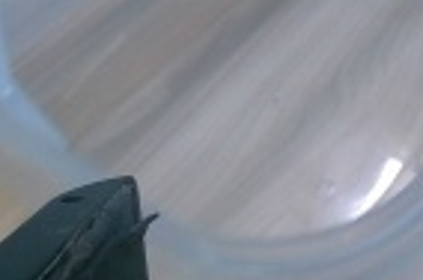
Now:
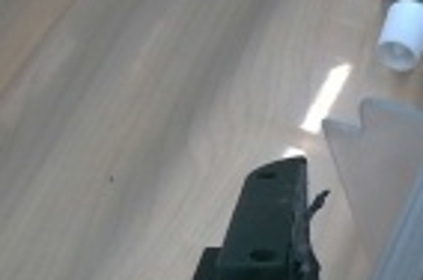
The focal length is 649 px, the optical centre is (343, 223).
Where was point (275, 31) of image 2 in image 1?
[413, 22]
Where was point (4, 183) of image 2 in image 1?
[190, 94]
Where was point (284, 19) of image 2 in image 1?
[421, 15]
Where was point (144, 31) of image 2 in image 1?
[311, 9]
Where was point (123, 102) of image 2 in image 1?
[289, 53]
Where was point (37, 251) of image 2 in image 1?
[210, 141]
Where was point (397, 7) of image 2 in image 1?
out of view
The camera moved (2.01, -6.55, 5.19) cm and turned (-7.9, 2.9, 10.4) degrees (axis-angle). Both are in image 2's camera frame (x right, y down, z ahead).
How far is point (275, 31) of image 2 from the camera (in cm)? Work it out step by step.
In image 1: (413, 22)
Lens distortion: small
Without the rotation = (413, 22) rotated by (7.9, -2.9, -10.4) degrees = (335, -87)
Shift in y = -87 - 31 = -118 px
Pixels from centre = -87 - 223 = -310 px
Depth = (focal length · move down - pixels from centre · move ahead) / shift = (649 · (-6.55) - (-310) · 5.19) / (-118) = (-4250.95 - (-1608.9)) / (-118) = -2642.05 / (-118) = 22.4 cm
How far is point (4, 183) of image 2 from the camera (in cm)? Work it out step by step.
In image 1: (190, 94)
Lens distortion: small
Without the rotation = (190, 94) rotated by (7.9, -2.9, -10.4) degrees = (119, 31)
Shift in y = 31 - 183 = -152 px
Pixels from centre = 31 - 223 = -192 px
Depth = (focal length · move down - pixels from centre · move ahead) / shift = (649 · (-6.55) - (-192) · 5.19) / (-152) = (-4250.95 - (-996.48)) / (-152) = -3254.47 / (-152) = 21.4 cm
